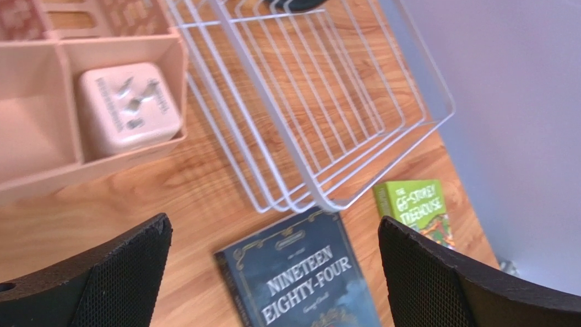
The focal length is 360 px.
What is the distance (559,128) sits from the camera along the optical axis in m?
0.617

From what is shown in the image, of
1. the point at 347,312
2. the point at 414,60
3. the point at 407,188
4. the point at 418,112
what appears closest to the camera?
the point at 347,312

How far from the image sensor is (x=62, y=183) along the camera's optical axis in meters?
0.242

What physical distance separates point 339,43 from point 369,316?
394 mm

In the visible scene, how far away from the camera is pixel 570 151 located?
0.616m

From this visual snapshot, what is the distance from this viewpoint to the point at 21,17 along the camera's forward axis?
21.9cm

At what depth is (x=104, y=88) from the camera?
23.6cm

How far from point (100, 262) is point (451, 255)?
97 mm

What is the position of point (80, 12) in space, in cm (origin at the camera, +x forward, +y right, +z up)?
(30.3, -18.1, 12.9)

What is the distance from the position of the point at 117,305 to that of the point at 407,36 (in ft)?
2.478

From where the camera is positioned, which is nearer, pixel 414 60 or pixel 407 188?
pixel 407 188

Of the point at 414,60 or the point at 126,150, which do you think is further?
the point at 414,60

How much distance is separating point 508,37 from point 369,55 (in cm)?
23.9

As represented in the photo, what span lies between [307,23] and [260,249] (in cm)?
34.8

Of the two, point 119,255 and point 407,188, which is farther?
point 407,188

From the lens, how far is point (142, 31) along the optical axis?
0.912 ft

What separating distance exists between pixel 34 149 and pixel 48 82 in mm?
45

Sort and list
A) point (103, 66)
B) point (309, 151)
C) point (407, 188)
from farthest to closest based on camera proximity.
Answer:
point (407, 188) → point (309, 151) → point (103, 66)

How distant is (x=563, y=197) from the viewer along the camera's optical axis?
2.098 ft

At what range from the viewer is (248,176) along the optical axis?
0.368m

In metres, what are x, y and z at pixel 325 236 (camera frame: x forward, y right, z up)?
(0.380, 0.037, -0.078)

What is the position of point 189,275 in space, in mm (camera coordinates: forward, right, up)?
(293, -85, -94)

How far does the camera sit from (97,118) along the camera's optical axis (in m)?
0.230
